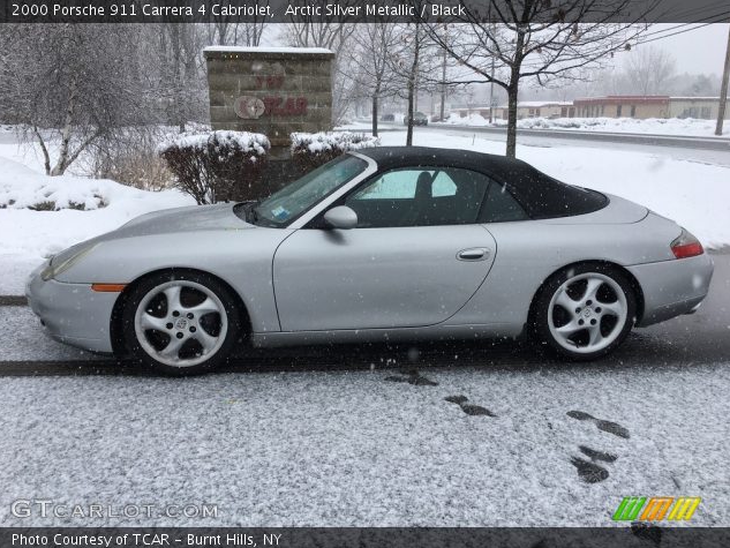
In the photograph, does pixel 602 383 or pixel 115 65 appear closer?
pixel 602 383

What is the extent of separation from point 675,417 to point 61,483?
2.89 m

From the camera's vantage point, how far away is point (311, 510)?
7.38 feet

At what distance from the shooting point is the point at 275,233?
350 cm

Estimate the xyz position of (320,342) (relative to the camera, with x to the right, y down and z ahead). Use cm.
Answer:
(-27, 41, 357)

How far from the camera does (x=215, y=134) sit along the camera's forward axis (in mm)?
8652

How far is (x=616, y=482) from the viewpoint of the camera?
2.46m

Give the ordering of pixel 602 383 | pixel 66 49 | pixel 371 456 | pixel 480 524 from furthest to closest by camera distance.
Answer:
pixel 66 49 > pixel 602 383 > pixel 371 456 > pixel 480 524

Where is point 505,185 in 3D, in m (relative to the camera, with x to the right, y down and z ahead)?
(0.89, -0.56, 3.76)

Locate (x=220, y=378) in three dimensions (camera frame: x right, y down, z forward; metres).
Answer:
(-0.84, 0.61, 3.47)

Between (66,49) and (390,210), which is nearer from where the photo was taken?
(390,210)

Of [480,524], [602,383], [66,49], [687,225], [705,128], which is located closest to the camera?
[480,524]

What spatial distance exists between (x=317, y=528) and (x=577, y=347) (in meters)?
2.23

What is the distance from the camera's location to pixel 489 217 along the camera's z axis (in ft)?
12.1

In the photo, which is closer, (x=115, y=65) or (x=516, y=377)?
(x=516, y=377)

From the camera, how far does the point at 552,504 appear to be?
2300 mm

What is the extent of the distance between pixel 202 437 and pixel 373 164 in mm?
1918

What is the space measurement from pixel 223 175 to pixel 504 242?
616 centimetres

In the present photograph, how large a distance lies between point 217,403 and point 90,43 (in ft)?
34.6

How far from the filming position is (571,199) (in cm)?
390

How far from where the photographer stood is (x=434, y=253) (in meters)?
3.49

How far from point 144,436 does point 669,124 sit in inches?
2170

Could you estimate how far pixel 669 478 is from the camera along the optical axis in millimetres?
2497
